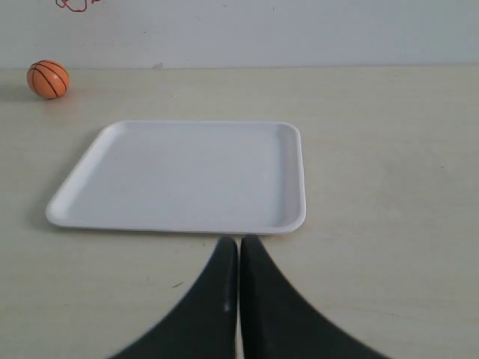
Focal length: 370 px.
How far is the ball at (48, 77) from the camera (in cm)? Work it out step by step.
Real size ≈ 5.8 cm
Edge pixels: (48, 60), (48, 99)
Size in the image = 99 - 60 = 39 px
Depth = focal length × real size / size in the image = 370 × 5.8 / 39 = 55.0 cm
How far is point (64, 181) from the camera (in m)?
0.42
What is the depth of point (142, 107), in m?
0.56
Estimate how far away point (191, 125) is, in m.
0.51
